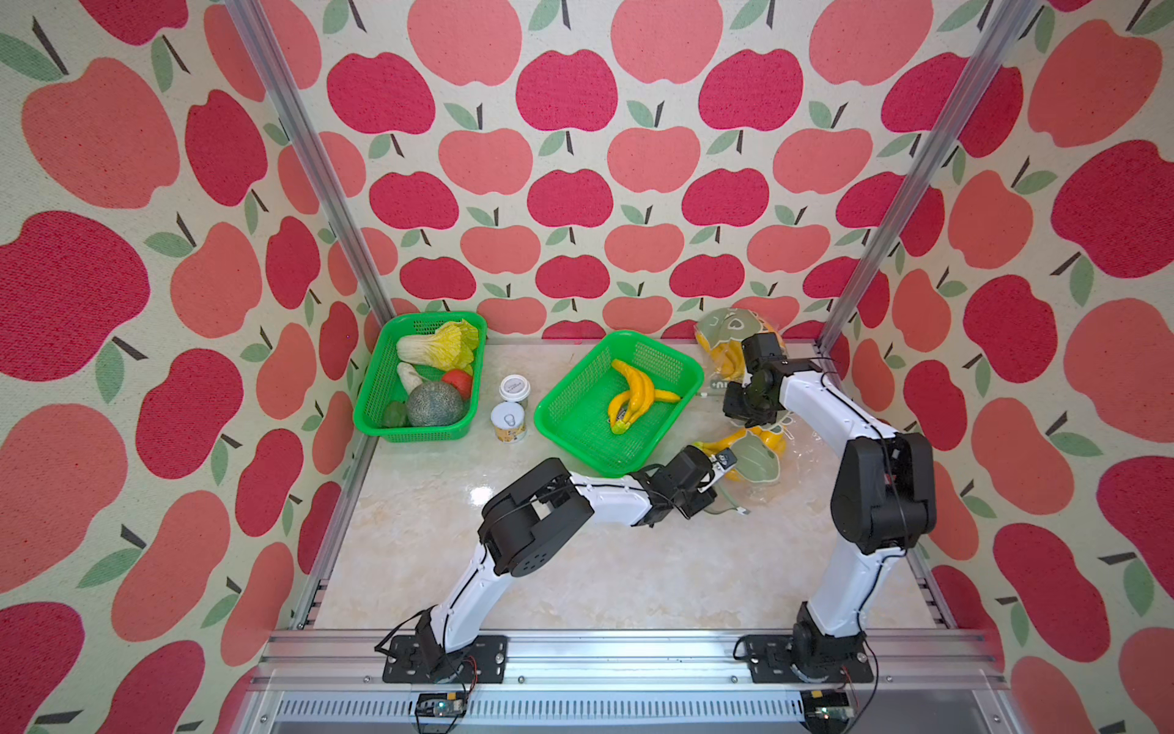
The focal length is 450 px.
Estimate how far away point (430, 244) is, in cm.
104.6
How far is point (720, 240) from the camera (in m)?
1.054
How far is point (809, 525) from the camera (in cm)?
91.5
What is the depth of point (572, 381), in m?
1.039
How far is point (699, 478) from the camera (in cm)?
76.2
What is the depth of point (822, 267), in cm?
109.4
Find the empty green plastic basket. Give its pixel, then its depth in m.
(575, 411), 1.077 m
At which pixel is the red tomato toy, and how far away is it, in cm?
(457, 377), 106.6 cm
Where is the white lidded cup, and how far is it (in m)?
(515, 388), 1.048 m
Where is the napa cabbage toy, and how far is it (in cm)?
(452, 346), 108.6 cm
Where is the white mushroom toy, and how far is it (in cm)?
(409, 378), 110.0 cm
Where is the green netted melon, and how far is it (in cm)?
(433, 404), 96.0 cm
